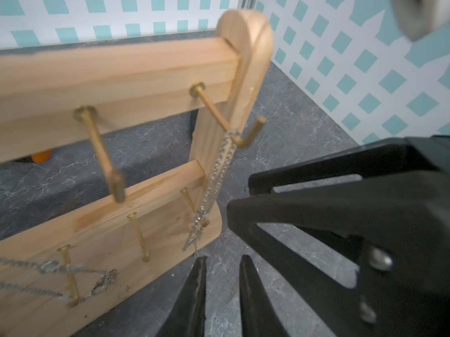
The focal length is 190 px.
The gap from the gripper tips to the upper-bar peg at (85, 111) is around 3.4 inches.
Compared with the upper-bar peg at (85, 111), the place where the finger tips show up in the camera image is lower.
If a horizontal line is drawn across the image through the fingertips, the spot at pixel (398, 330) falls below it.
